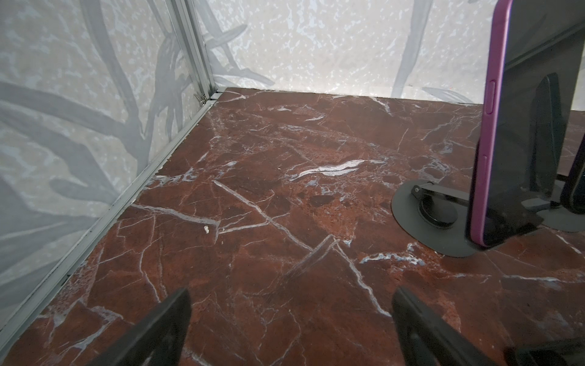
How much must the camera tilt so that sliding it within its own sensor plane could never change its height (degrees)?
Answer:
42
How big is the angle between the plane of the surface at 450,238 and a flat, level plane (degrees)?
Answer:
3
